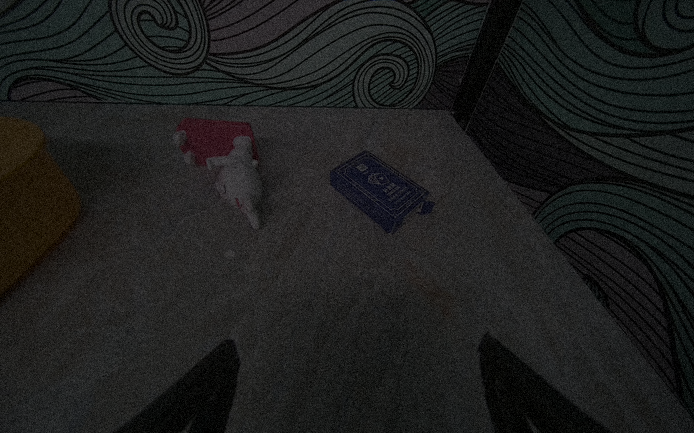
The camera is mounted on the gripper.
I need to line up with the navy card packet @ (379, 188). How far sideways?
Something like 26 mm right.
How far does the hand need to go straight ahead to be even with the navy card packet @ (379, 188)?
That'd be 179 mm.
